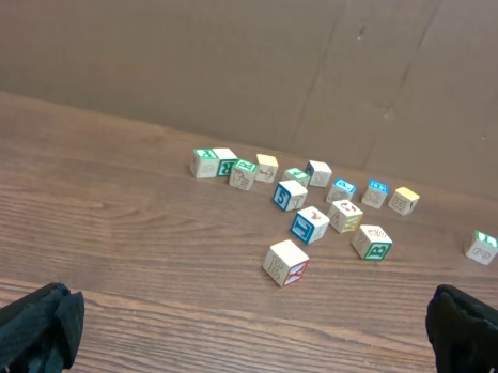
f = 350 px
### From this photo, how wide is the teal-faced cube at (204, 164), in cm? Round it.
4

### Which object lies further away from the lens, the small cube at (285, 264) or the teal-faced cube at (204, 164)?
teal-faced cube

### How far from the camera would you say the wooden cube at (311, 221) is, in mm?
408

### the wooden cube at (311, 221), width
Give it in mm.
42

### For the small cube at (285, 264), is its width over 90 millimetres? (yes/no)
no

